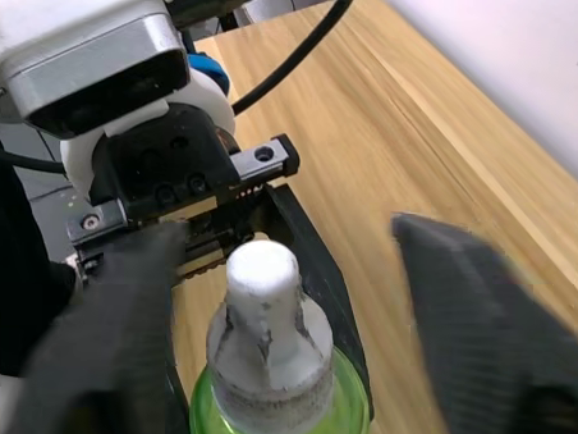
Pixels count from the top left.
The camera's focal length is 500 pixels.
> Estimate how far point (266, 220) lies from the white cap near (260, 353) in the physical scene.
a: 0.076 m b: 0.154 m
a
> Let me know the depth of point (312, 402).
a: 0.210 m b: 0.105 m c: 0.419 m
b
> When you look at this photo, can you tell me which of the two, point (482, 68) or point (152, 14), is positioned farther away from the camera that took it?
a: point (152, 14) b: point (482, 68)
b
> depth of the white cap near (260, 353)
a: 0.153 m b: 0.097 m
b
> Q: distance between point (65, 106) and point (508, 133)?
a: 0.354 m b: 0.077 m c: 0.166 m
a
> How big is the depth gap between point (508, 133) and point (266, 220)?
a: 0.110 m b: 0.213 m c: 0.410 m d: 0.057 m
b
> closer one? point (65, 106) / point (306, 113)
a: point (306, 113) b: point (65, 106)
b
